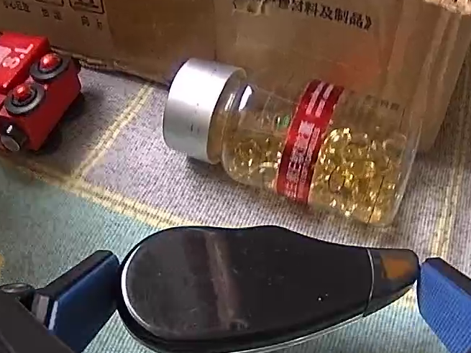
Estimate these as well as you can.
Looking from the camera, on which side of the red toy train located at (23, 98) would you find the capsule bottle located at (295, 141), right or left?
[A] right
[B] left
[A]
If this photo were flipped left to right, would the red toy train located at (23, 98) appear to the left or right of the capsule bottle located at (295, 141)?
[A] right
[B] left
[A]
